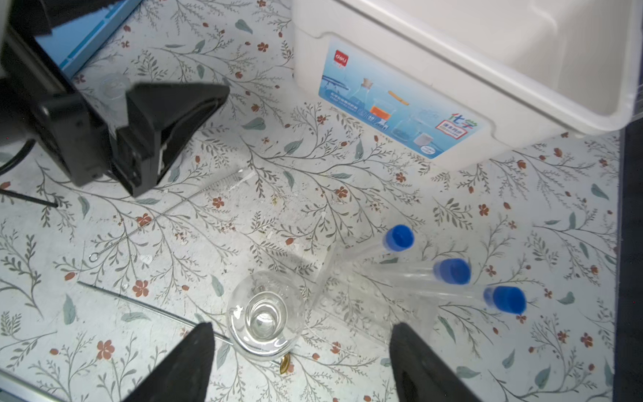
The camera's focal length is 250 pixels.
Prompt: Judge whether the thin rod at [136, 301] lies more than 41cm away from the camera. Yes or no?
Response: No

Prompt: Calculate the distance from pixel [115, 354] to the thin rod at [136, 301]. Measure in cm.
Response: 5.1

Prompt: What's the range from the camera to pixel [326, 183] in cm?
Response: 33.8

